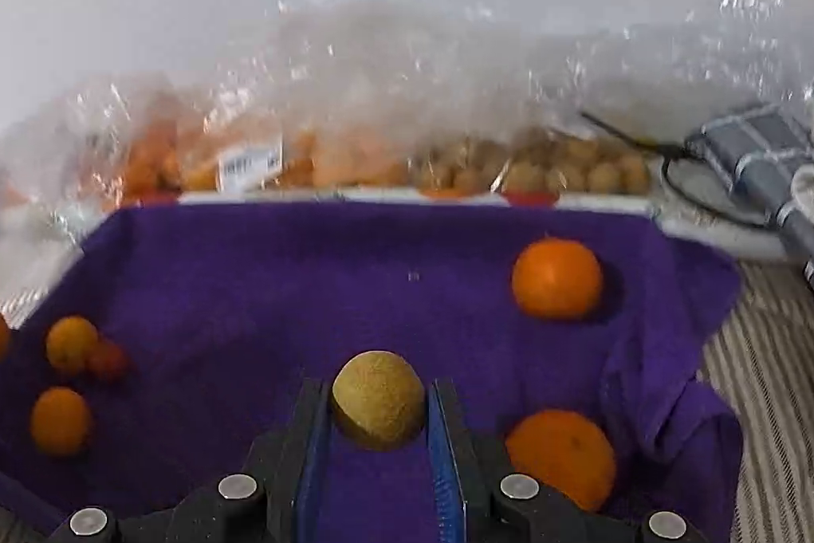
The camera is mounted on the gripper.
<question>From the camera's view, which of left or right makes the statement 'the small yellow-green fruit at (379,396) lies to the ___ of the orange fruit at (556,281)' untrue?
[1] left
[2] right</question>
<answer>2</answer>
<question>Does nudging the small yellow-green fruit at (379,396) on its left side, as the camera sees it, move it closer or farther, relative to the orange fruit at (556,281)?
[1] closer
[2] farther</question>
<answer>1</answer>
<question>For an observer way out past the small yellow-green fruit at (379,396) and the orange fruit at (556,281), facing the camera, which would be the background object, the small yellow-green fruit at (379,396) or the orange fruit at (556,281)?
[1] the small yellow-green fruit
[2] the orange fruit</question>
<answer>1</answer>
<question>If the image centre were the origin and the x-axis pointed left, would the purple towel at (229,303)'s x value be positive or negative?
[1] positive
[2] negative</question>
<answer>1</answer>
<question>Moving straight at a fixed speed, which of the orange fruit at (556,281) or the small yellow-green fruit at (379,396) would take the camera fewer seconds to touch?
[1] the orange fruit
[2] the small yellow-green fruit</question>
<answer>2</answer>
